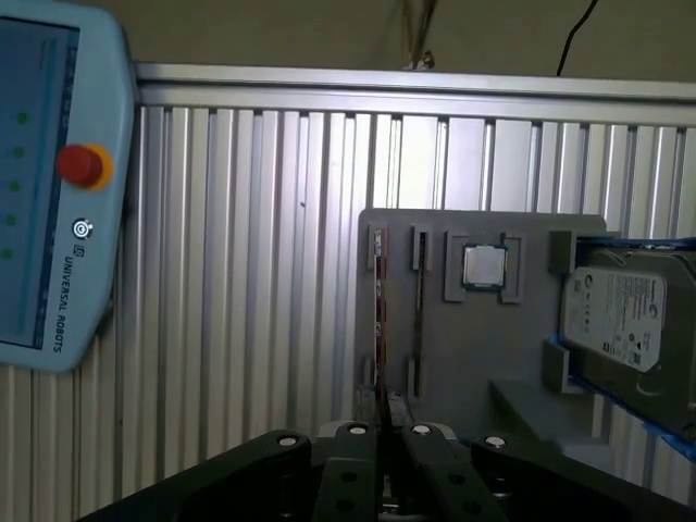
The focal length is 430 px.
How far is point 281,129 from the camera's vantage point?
36.8 cm

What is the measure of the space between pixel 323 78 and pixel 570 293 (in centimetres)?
26.8

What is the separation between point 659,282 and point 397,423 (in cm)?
20.4

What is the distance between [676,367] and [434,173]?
0.708 feet

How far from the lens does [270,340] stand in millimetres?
378

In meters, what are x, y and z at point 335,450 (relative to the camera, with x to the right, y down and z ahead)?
(-0.003, 0.044, 0.102)

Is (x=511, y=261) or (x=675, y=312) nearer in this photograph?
(x=675, y=312)

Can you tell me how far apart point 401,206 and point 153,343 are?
250mm

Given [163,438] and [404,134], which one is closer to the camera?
[404,134]

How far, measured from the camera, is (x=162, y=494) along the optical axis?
82 mm

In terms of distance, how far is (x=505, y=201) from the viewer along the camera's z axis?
1.185 ft

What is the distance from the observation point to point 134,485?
38.1cm

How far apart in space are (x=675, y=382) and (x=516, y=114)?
0.760 feet

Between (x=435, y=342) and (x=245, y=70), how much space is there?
0.926ft

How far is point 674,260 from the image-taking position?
0.23 metres

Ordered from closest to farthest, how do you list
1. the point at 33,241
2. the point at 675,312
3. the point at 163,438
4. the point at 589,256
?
the point at 675,312 → the point at 589,256 → the point at 33,241 → the point at 163,438

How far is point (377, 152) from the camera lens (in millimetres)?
365

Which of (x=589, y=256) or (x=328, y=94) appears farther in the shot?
(x=328, y=94)

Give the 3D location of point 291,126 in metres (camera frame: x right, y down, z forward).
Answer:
(-0.048, -0.119, 0.367)

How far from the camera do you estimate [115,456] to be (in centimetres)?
39.2

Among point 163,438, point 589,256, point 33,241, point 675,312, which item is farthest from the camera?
point 163,438

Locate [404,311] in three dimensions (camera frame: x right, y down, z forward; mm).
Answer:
(47, 39, 365)

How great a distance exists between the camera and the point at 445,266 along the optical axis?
356mm
